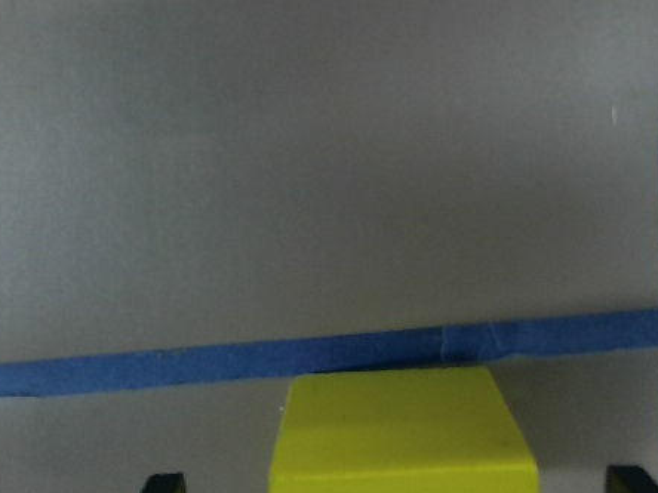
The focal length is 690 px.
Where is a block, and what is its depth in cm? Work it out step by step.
Position in the image: (403, 470)
Edges: (270, 479), (537, 479)
Size in the image = 537 - 270 = 267 px
Physical size ~ 4.8 cm
Depth = focal length * physical size / size in the image = 690 * 4.8 / 267 = 12.4 cm
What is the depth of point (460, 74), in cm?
16.3
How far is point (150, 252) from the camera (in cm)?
17.0
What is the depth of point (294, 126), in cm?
16.5
